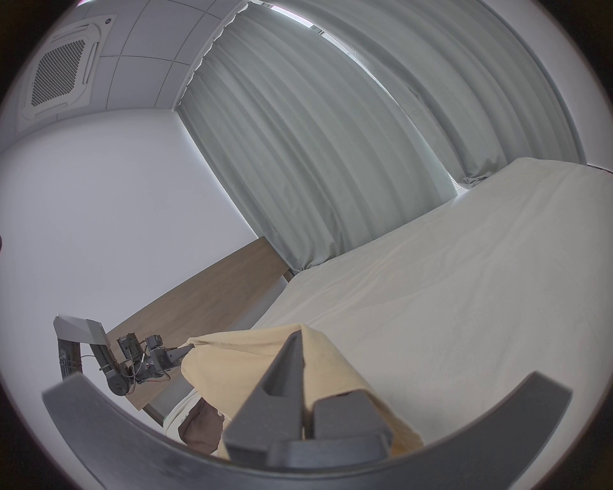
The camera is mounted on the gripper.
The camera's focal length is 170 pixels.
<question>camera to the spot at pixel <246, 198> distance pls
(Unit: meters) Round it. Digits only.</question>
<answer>1.4</answer>
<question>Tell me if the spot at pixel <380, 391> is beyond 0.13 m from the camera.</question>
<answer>yes</answer>
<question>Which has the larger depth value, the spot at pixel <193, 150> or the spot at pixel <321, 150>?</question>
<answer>spot at pixel <193, 150></answer>
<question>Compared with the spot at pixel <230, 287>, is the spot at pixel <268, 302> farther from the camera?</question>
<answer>yes</answer>
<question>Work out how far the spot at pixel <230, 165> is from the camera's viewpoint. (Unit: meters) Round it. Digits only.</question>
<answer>1.4</answer>
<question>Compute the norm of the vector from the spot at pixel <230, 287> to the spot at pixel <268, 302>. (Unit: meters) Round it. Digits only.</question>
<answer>0.3</answer>
